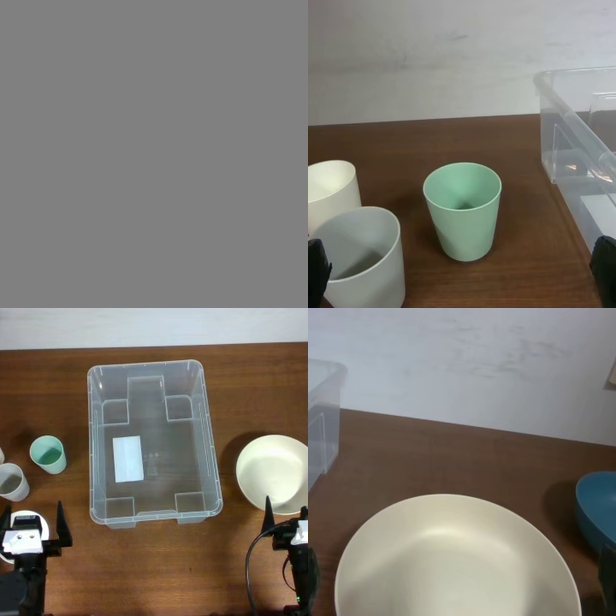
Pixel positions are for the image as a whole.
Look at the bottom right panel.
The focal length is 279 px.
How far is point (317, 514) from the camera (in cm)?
33.3
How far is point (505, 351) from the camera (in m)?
0.56
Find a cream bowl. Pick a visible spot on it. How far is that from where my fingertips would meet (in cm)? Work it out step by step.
Where the fingertips would meet: pixel (450, 563), depth ≈ 9.5 cm
Cream bowl: pixel (454, 560), depth ≈ 30.4 cm
Forward = object depth - fingertip depth = 30.4 - 9.5 = 20.9 cm
Right of the fingertips ≈ 0.3 cm
Down from the fingertips ≈ 7.4 cm
Straight-line distance = sqrt(forward^2 + right^2 + down^2) = sqrt(20.9^2 + 0.3^2 + 7.4^2) = 22.2 cm
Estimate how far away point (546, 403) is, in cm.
61.1
